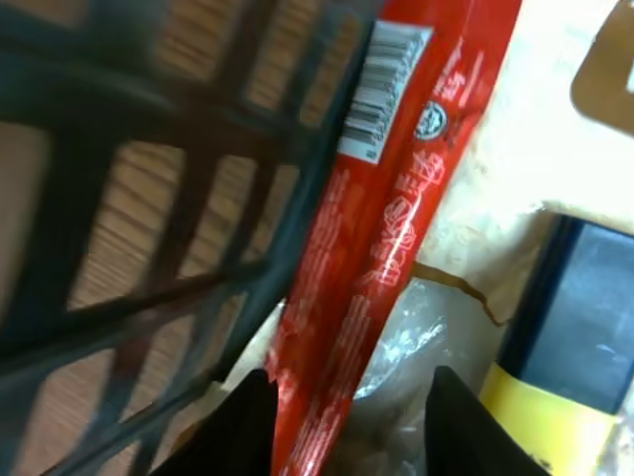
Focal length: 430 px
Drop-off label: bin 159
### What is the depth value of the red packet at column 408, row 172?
91 mm

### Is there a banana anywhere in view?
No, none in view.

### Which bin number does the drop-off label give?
The label gives bin 159.

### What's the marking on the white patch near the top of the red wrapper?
It's a barcode with black lines on white.

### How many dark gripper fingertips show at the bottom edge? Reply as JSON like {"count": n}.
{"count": 2}

